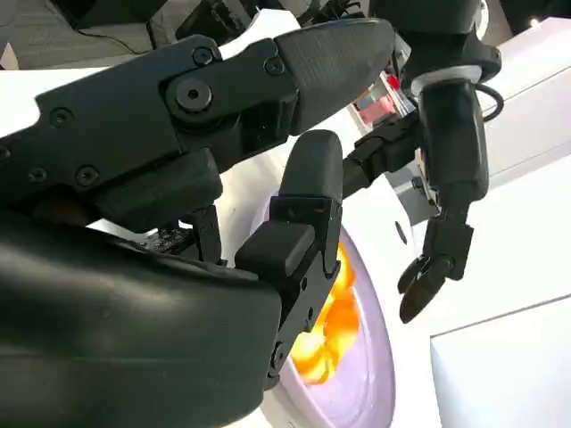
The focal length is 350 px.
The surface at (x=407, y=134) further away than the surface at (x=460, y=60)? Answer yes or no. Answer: Yes
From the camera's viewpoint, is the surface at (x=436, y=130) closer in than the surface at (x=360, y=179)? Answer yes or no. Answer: Yes
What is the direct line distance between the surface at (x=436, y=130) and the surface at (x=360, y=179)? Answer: 80 millimeters
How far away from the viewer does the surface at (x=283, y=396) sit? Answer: 210 millimeters
